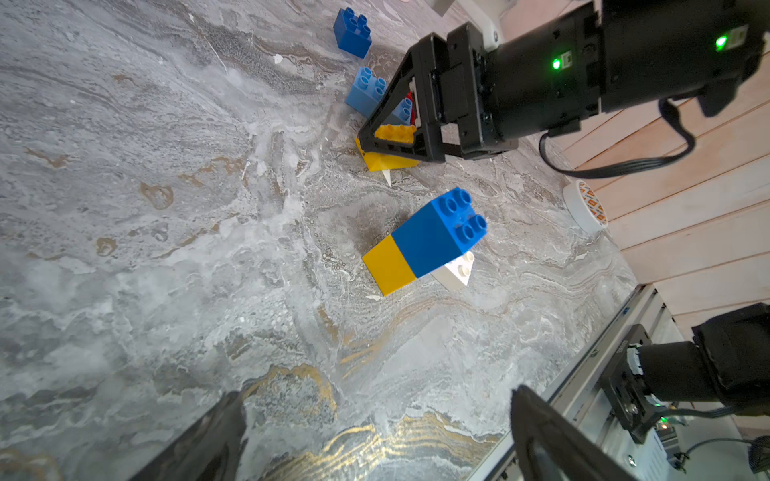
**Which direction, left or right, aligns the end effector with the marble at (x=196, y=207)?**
left

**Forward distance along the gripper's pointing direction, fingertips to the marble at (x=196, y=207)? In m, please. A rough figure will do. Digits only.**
0.08

